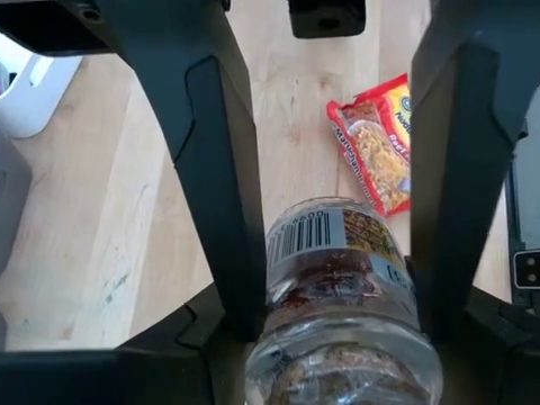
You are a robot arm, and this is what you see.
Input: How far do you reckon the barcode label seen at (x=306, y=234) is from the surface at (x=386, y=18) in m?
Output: 0.494m
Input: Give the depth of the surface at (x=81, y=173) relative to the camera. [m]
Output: 0.362m
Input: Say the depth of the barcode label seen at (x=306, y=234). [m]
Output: 0.092m
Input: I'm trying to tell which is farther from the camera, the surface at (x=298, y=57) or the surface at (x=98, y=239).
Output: The surface at (x=298, y=57)
